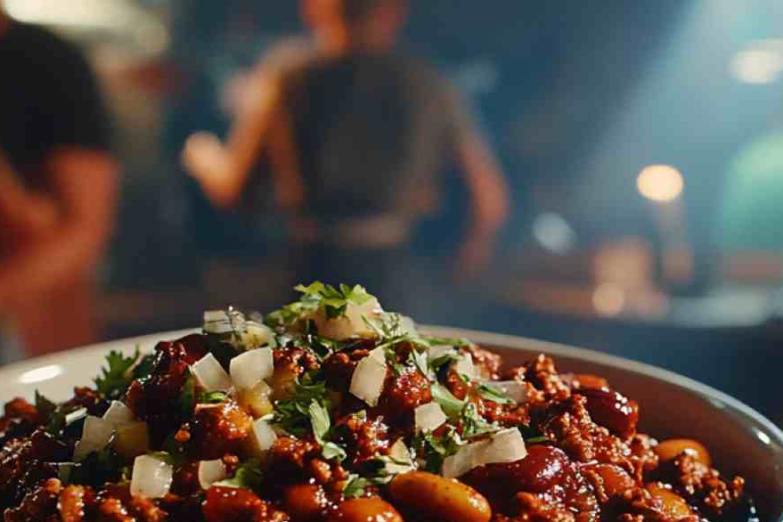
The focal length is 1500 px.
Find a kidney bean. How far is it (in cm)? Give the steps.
Position in the image: (443, 500)
Opposite edges: (391, 480), (491, 517)
Span in pixels = √((491 − 391)² + (517 − 480)²) = 107 px
True span ≈ 2.2 cm
Distance from the camera = focal length × true span / span in pixels = 1500 × 2.2 / 107 = 30.8 cm
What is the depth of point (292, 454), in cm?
31.2
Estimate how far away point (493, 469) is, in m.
0.324
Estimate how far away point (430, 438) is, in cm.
33.1
